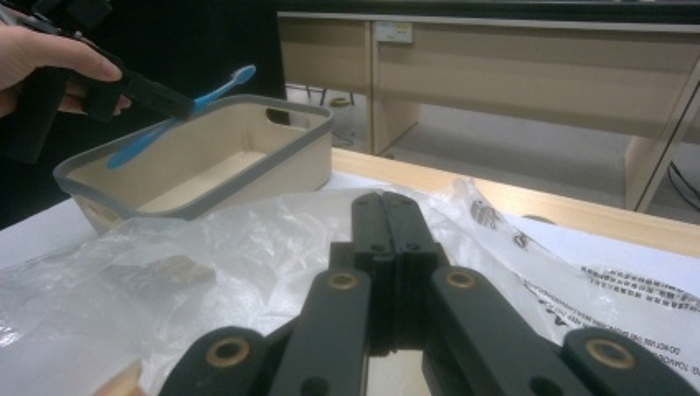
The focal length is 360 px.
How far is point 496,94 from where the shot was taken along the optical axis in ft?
4.980

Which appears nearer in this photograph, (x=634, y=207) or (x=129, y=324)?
(x=129, y=324)

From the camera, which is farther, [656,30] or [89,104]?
[656,30]

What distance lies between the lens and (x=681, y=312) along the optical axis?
255 millimetres

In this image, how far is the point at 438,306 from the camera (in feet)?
0.220

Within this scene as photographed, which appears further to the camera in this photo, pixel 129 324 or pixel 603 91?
pixel 603 91

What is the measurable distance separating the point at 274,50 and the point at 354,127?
102.2cm

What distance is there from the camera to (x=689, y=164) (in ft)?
5.412

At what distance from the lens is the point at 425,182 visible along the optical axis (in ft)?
1.624

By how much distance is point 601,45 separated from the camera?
1.242 metres

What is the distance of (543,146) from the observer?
204.7cm

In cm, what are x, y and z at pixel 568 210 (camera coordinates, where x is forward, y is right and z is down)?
(44.1, 27.1, 1.5)

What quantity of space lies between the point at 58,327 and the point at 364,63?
1683 millimetres

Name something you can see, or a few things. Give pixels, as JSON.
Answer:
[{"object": "plastic bag", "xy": [231, 240]}]

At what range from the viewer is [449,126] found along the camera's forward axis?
7.616 feet

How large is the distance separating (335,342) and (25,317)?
0.373 m

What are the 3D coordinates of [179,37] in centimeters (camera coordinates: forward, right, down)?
(100.9, -48.2, -45.6)

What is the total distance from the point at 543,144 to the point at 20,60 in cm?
228.2
